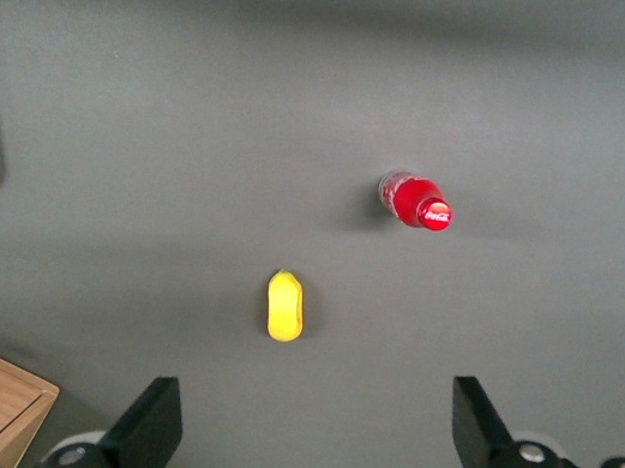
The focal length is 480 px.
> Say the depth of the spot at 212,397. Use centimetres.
66.1 cm, roughly.
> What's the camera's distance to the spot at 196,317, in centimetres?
The spot at 196,317 sits about 63.3 cm away.
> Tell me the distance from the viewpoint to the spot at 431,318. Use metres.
Approximately 0.636 m.
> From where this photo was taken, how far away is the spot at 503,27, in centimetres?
55.6 cm, roughly.
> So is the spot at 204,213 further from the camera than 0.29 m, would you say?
Yes.
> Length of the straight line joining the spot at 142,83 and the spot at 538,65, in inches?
I get 18.7 in.
